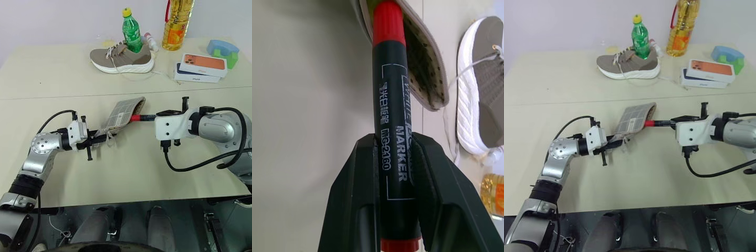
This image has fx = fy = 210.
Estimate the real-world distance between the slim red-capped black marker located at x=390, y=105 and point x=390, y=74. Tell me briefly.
It's about 0.016 m.
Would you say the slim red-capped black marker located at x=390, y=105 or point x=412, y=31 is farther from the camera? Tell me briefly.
It's point x=412, y=31.
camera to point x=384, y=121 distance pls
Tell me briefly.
Its depth is about 0.091 m.
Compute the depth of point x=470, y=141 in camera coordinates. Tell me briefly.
0.370 m from the camera.
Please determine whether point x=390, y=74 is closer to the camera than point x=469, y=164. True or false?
true
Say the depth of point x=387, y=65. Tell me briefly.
Approximately 0.101 m.
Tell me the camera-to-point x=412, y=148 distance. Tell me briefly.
Close to 0.086 m.
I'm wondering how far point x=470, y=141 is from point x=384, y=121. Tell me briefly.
That's roughly 0.323 m.
